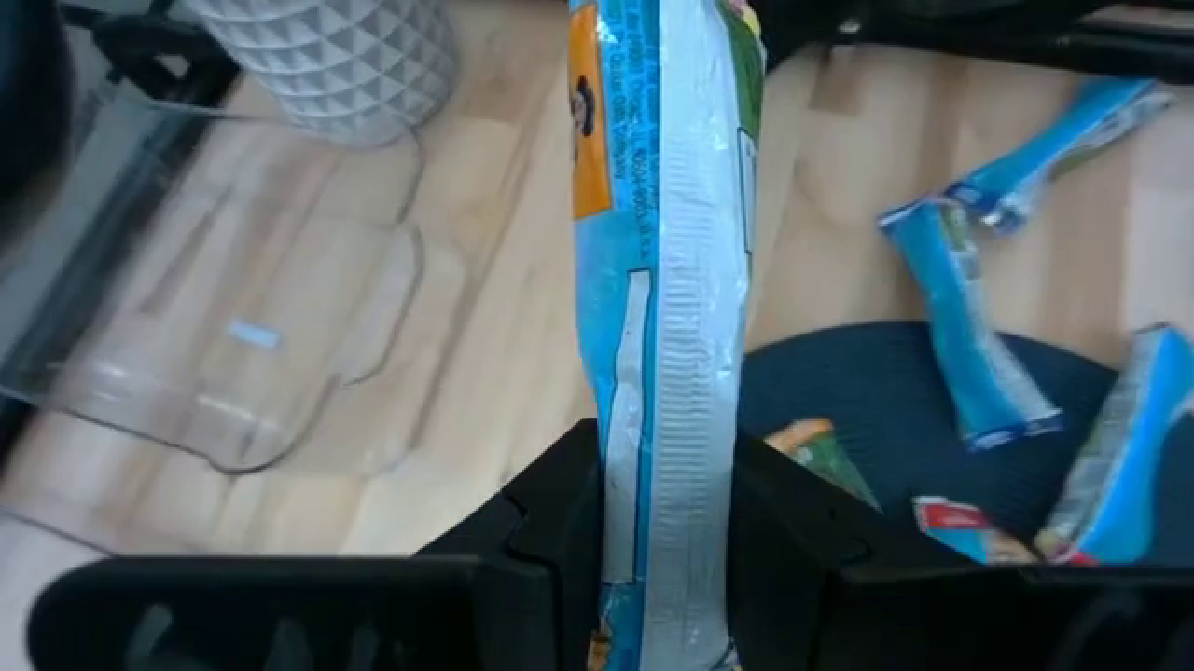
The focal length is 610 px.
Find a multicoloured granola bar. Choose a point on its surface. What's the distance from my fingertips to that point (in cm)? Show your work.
Where the fingertips would meet: pixel (657, 447), depth: about 11.0 cm
Multicoloured granola bar: pixel (666, 280), depth: about 8.5 cm
Forward = object depth - fingertip depth = 8.5 - 11.0 = -2.5 cm
Right of the fingertips: about -0.1 cm
Down from the fingertips: about -2.8 cm
Distance = sqrt(forward^2 + right^2 + down^2) = sqrt((-2.5)^2 + (-0.1)^2 + (-2.8)^2) = 3.8 cm
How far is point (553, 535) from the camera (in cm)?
6.4
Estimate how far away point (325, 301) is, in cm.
37.2
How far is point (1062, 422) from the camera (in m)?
0.292
